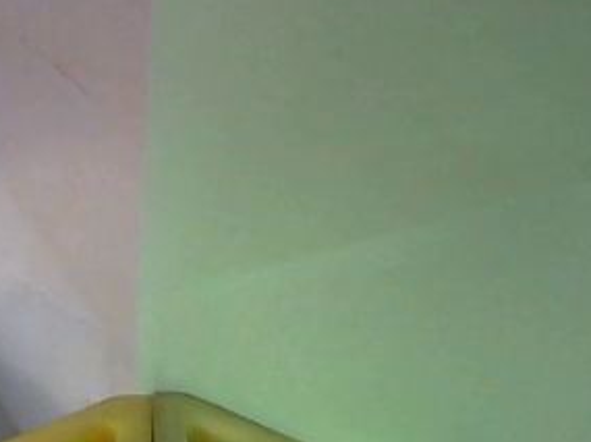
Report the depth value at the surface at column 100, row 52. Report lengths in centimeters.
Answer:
8.3 cm
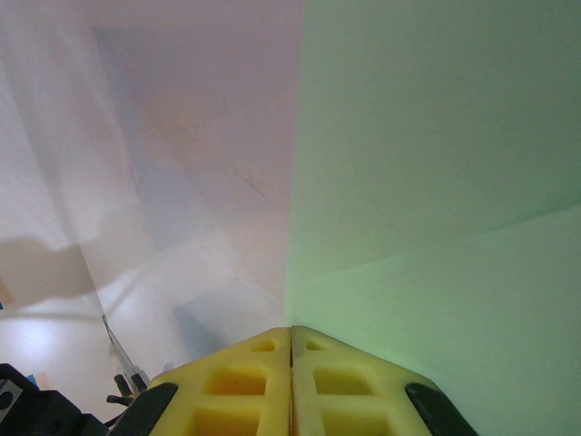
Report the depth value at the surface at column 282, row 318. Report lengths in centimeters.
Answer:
10.3 cm
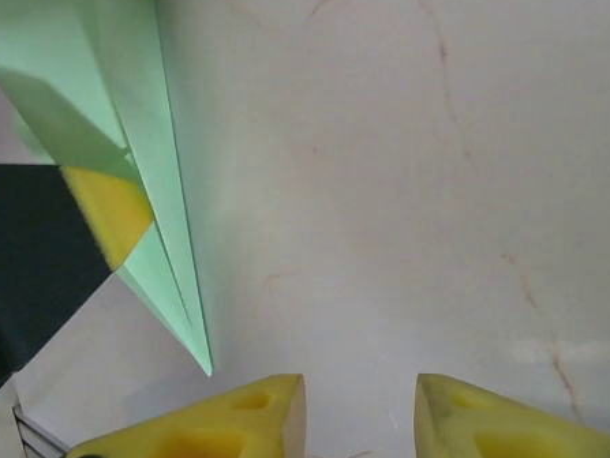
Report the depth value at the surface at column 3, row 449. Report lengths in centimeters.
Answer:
68.8 cm
